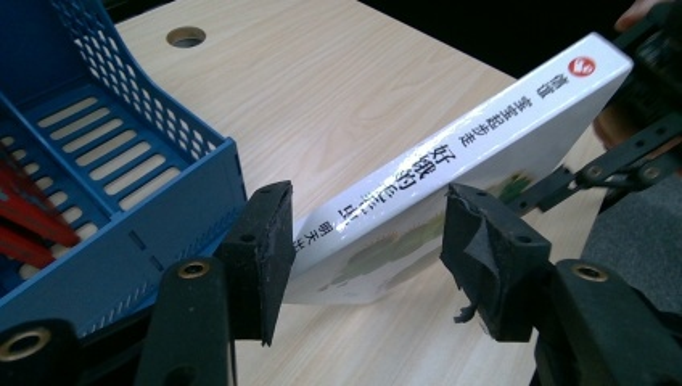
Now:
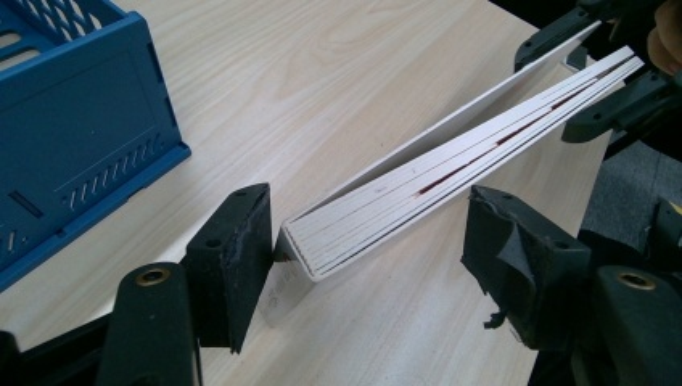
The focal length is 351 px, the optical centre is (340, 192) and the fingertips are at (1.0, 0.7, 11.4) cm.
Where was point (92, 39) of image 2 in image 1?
[206, 160]
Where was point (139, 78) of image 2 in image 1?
[227, 176]
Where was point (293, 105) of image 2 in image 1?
[331, 175]
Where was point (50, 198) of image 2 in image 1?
[169, 258]
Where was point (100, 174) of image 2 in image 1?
[198, 239]
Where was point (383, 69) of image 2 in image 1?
[404, 140]
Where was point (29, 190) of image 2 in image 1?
[160, 255]
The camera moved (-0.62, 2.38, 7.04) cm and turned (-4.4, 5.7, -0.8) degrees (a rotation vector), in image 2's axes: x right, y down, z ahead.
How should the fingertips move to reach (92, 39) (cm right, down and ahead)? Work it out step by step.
Match in image 1: (206, 160)
Lens distortion: small
With the camera's turn undone = (206, 160) rotated by (4.4, -5.7, 0.8) degrees = (163, 128)
Parallax in y = 128 - 39 = 89 px
Pixels from centre = 128 - 192 = -64 px
Depth = (focal length * move down - pixels from centre * move ahead) / parallax = (351 * 2.38 - (-64) * 7.04) / 89 = (835.38 - (-450.56)) / 89 = 1285.94 / 89 = 14.4 cm
Right of the camera: about -10.3 cm
Down from the camera: about -6.4 cm
From the fingertips = (right, down, depth) - fingertips = (-10.3, -6.4, 14.4) - (1.0, 0.7, 11.4) = (-11.3, -7.1, 3.0) cm
Would closing now pinch that exact spot? no
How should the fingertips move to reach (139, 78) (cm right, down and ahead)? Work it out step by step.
Match in image 1: (227, 176)
Lens distortion: small
With the camera's turn undone = (227, 176) rotated by (4.4, -5.7, 0.8) degrees = (187, 146)
Parallax in y = 146 - 78 = 68 px
Pixels from centre = 146 - 192 = -46 px
Depth = (focal length * move down - pixels from centre * move ahead) / parallax = (351 * 2.38 - (-46) * 7.04) / 68 = (835.38 - (-323.84)) / 68 = 1159.22 / 68 = 17.0 cm
Right of the camera: about -9.8 cm
Down from the camera: about -5.7 cm
From the fingertips = (right, down, depth) - fingertips = (-9.8, -5.7, 17.0) - (1.0, 0.7, 11.4) = (-10.8, -6.4, 5.6) cm
Would closing now pinch that exact spot? no
